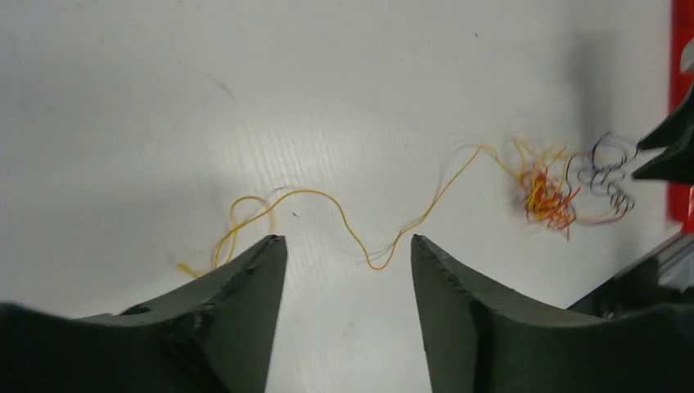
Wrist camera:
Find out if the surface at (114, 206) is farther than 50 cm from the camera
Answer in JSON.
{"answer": false}
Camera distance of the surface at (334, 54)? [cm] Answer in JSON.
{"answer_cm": 32.2}
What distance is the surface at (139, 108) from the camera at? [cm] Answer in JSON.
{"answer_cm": 25.9}
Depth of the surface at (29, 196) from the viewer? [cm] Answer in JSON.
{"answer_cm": 23.5}
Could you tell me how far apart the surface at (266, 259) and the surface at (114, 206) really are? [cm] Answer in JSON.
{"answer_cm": 20.6}
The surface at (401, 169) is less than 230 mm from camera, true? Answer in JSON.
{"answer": false}
